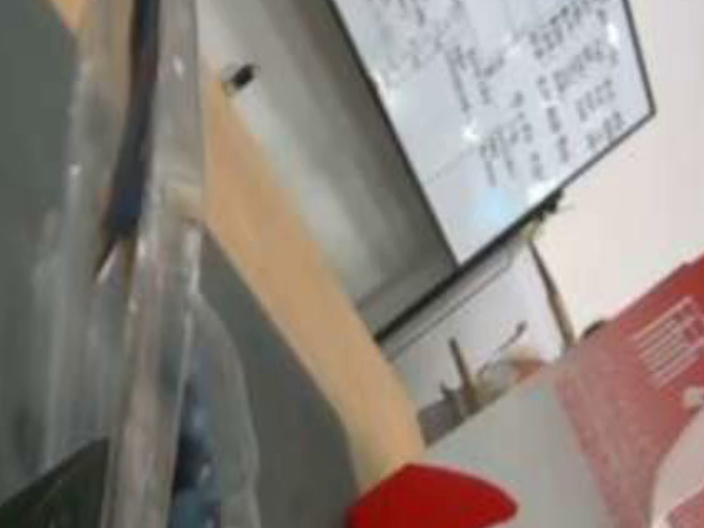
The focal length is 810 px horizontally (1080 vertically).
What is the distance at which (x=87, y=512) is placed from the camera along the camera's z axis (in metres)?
0.105

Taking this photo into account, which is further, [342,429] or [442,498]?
[342,429]

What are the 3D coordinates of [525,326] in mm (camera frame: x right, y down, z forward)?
(704, 191, 3253)

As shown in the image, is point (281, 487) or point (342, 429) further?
point (342, 429)

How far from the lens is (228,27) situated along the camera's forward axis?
2.971 meters

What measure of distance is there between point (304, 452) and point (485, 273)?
116.38 inches

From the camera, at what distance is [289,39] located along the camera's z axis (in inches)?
119.32

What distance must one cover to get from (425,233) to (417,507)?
314.5 centimetres

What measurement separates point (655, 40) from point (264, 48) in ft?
4.676

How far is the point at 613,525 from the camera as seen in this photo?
39.2cm

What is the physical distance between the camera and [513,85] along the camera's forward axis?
2952 mm

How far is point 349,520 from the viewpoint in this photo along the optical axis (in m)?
0.485

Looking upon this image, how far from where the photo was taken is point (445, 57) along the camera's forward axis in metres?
2.853

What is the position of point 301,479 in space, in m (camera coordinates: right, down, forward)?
(-0.028, 0.090, 0.447)

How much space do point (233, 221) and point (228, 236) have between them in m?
0.033

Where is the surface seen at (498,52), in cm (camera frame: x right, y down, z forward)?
(51.8, -55.2, 288.3)

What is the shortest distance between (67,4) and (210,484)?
241 millimetres

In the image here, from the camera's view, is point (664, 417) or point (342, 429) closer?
point (664, 417)

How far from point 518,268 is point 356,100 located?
0.839 meters

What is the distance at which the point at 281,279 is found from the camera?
622 millimetres

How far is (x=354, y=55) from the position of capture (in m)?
2.818
